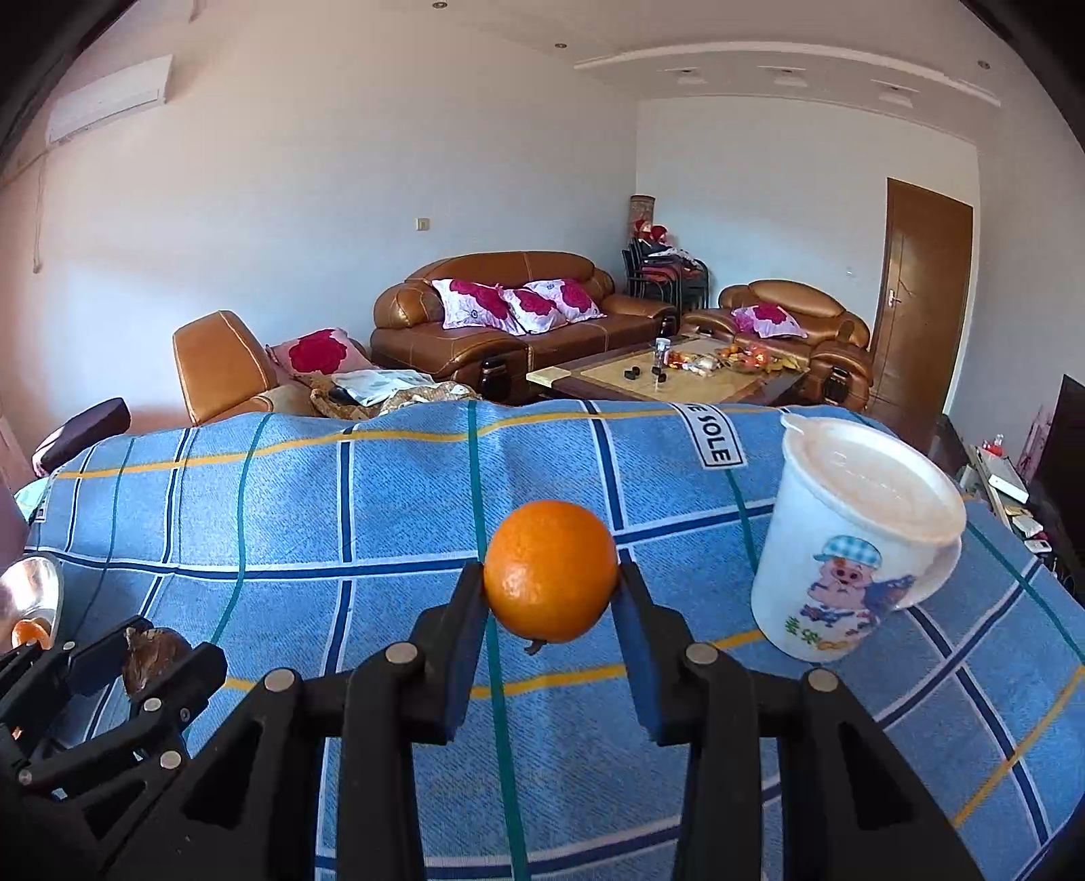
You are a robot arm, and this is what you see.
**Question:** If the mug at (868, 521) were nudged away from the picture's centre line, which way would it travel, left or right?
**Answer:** Right.

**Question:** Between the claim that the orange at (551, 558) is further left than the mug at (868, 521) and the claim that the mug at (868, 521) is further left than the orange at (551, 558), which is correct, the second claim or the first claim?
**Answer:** The first claim.

